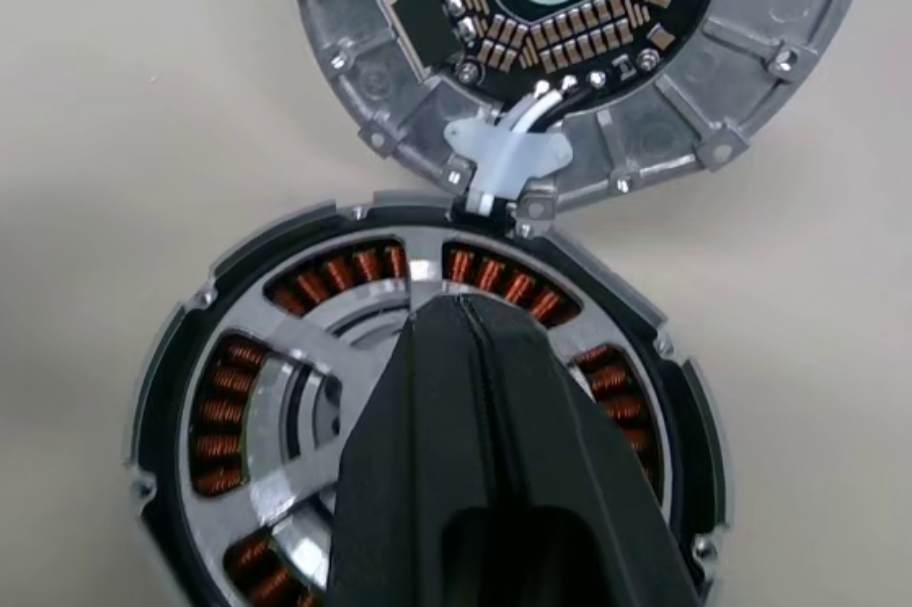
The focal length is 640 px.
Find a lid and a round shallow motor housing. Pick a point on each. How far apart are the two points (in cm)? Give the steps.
Lid: pixel (555, 33), depth: about 11.3 cm
Round shallow motor housing: pixel (265, 367), depth: about 10.7 cm
Offset across the image: about 7.6 cm
Depth offset = 11.3 - 10.7 = 0.6 cm
Total distance = sqrt(offset across the image^2 + depth offset^2) = sqrt(7.6^2 + 0.6^2) = 7.6 cm
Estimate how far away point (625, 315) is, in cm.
11.4
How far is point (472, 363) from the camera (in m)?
0.076
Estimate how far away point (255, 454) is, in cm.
10.0
